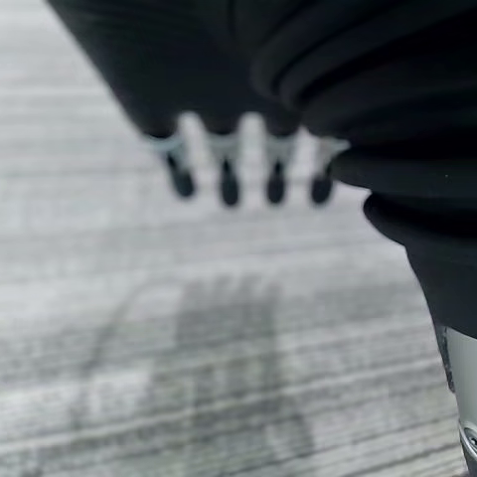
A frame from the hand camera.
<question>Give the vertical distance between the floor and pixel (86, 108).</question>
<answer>It's 0 mm up.</answer>
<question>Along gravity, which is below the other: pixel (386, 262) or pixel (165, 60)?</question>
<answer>It's pixel (386, 262).</answer>
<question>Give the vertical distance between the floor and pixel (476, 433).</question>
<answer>Its height is 135 mm.</answer>
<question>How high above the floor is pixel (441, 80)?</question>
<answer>Its height is 212 mm.</answer>
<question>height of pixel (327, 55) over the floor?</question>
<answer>Its height is 208 mm.</answer>
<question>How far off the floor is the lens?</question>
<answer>The camera is at 237 mm.</answer>
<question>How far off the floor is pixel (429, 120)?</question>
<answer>It's 205 mm up.</answer>
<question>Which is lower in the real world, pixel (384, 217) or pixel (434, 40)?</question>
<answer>It's pixel (384, 217).</answer>
